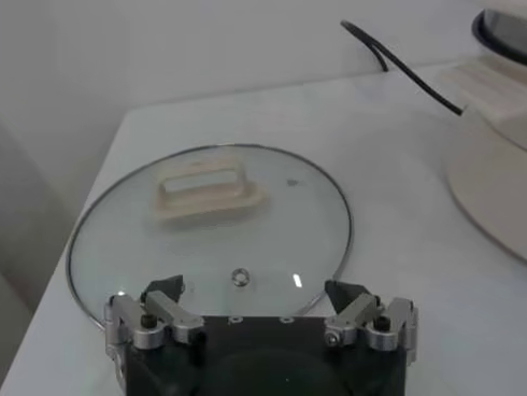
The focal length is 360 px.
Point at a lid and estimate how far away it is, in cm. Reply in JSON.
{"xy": [228, 216], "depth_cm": 36.1}
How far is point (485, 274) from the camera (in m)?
0.280
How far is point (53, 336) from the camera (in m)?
0.285
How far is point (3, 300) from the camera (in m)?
0.648
